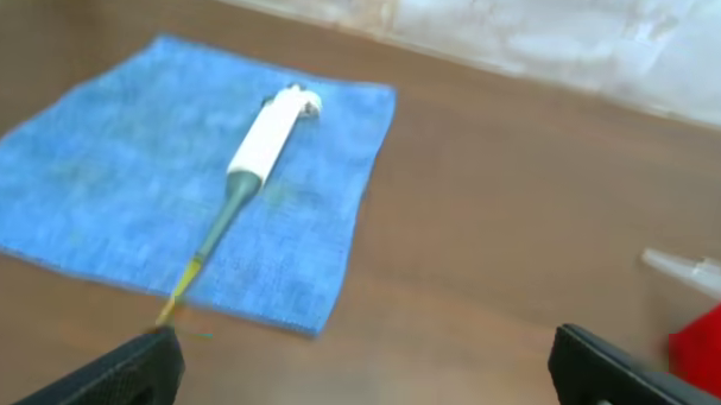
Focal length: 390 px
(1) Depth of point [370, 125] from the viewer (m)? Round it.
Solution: Maybe 0.41m.
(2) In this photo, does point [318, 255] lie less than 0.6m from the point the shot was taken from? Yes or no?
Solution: Yes
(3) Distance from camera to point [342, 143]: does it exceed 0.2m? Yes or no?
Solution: Yes
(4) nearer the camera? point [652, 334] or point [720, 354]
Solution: Going with point [720, 354].
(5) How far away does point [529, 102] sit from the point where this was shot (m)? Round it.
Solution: Looks like 0.51m.
